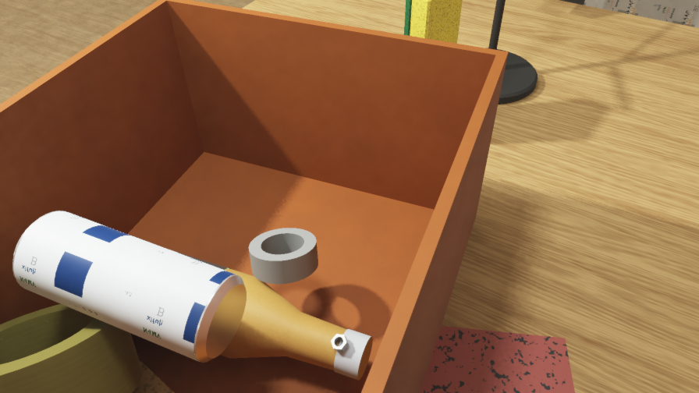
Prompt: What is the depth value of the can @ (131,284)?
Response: I'd say 30.9 cm.

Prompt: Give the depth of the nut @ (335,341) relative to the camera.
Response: The camera is 36.6 cm from the nut @ (335,341).

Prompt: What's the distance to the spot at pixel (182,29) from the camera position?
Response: The camera is 49.4 cm from the spot at pixel (182,29).

